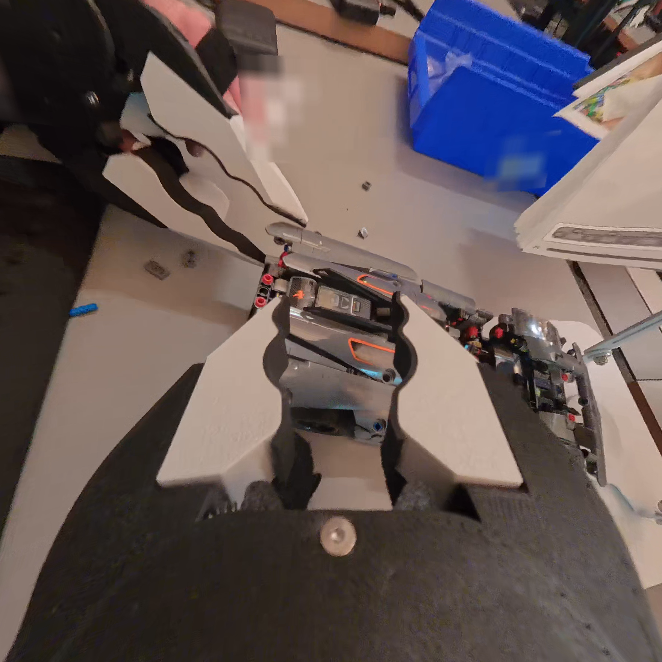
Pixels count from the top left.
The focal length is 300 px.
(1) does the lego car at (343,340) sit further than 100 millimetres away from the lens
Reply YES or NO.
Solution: YES
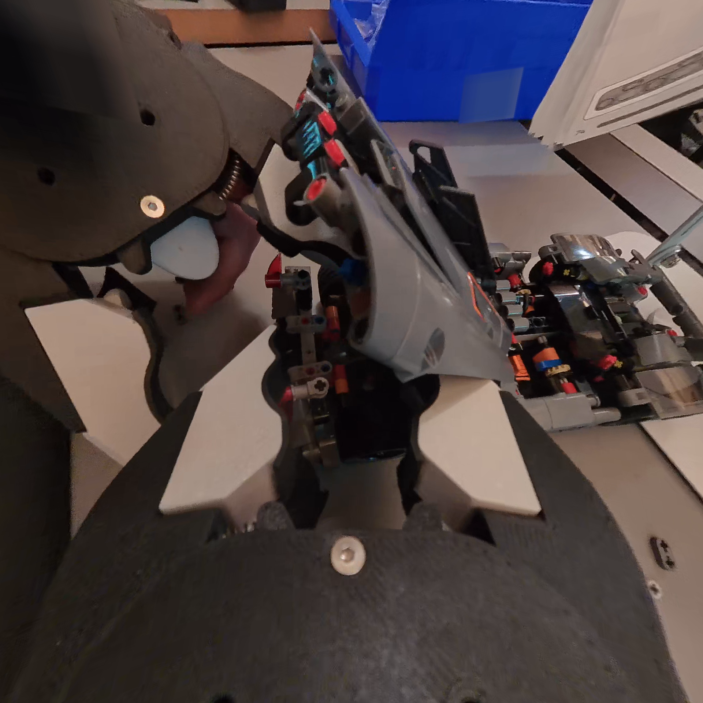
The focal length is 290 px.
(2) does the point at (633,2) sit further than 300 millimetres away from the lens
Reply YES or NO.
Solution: NO
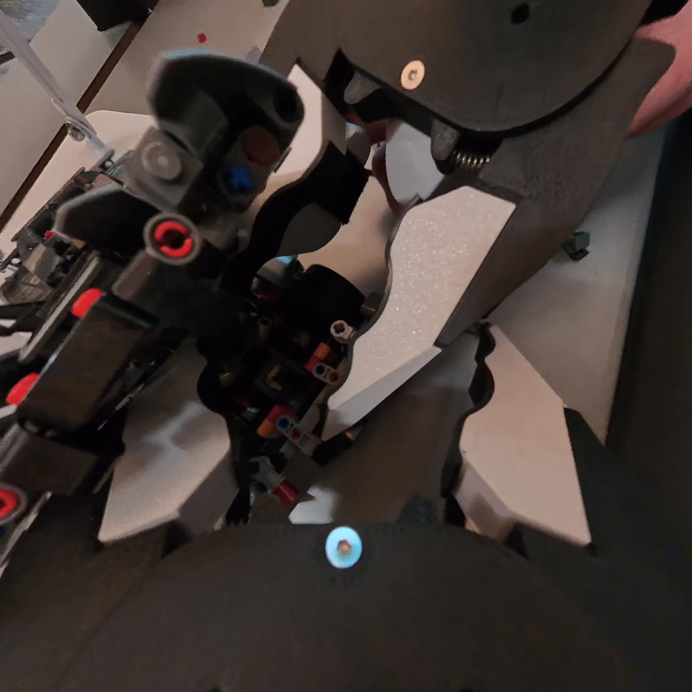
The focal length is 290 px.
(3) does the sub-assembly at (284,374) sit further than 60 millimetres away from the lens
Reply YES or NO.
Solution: YES
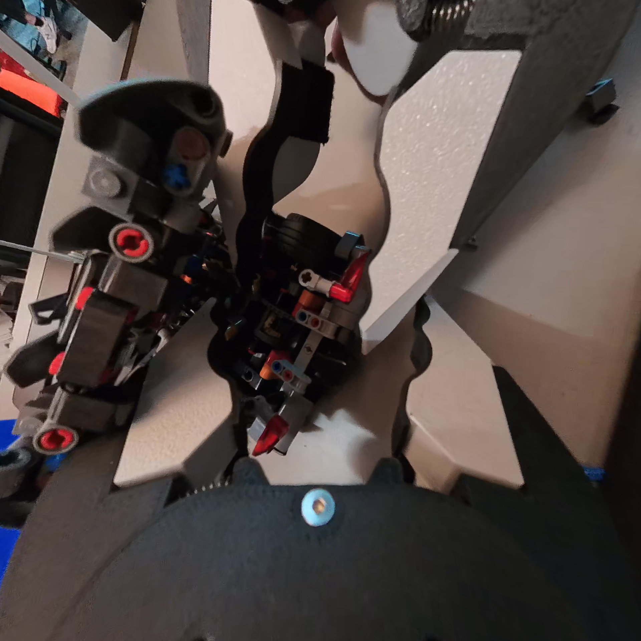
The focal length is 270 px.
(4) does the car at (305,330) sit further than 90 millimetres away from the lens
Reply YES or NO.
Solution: YES
